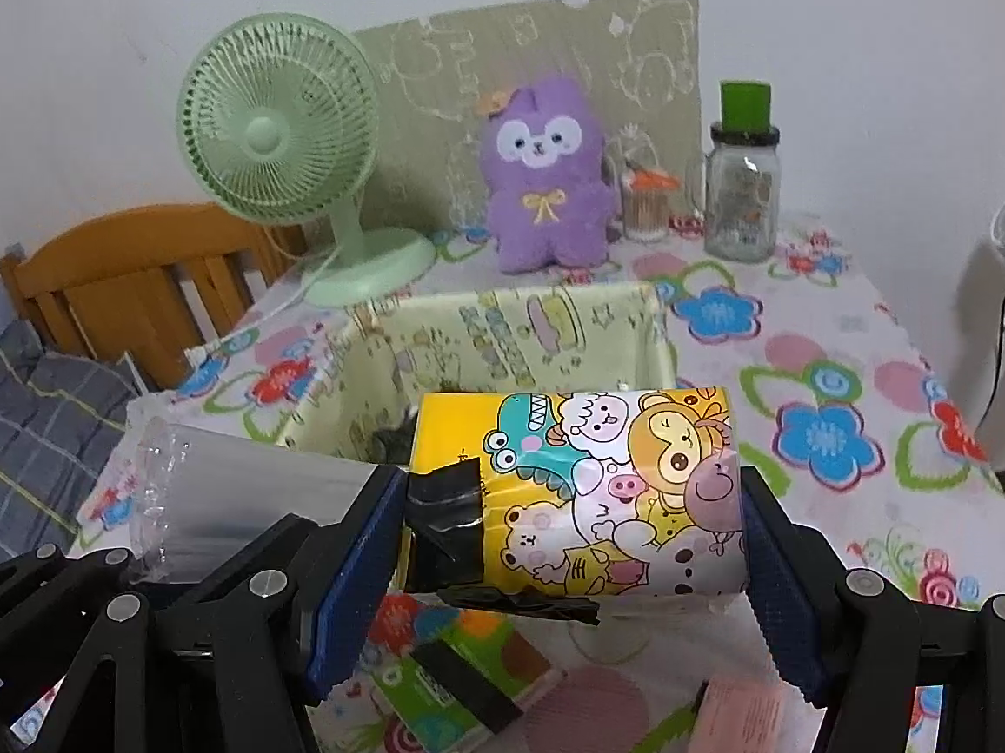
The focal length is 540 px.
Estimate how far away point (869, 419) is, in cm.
34.0
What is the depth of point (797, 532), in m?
0.09
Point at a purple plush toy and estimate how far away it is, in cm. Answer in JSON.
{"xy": [543, 151], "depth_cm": 53.6}
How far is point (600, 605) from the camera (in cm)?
9.9
